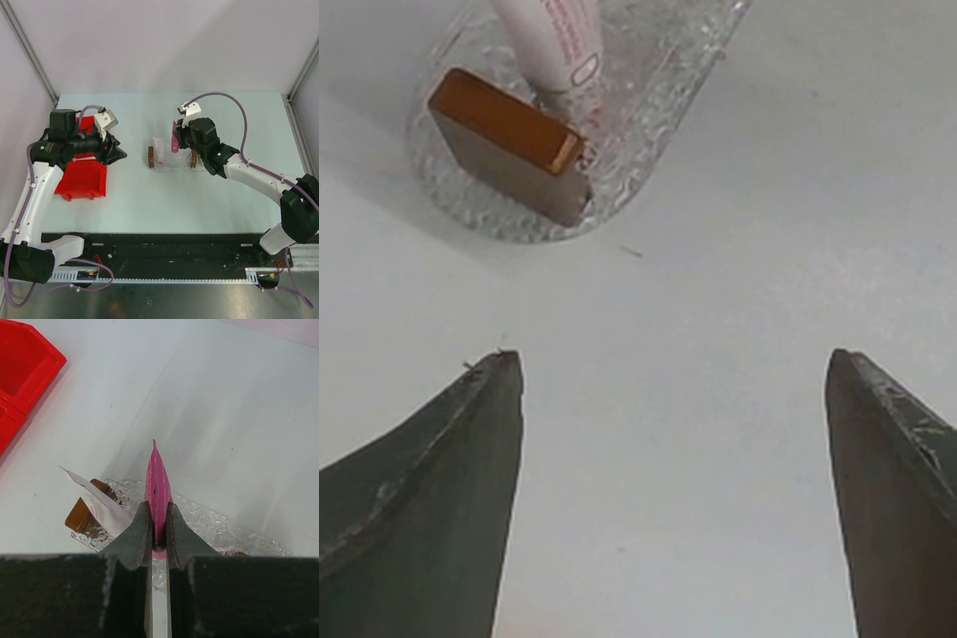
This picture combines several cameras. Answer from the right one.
I'd like the distance from the camera to the spot at pixel (x=425, y=244).
42.6 cm.
Is the camera more than 20 cm away from the spot at pixel (x=737, y=219)? Write 1 for yes and 0 for no.
1
Quick sanity check: the spot at pixel (x=483, y=297) more than 70 cm out from the camera? Write 1 for yes and 0 for no.
0
Okay, the spot at pixel (x=536, y=230) versus the spot at pixel (x=327, y=549): which one's closer to the camera?
The spot at pixel (x=327, y=549).
How far off is the spot at pixel (x=932, y=6) from the spot at pixel (x=737, y=219)?
14.9 cm.
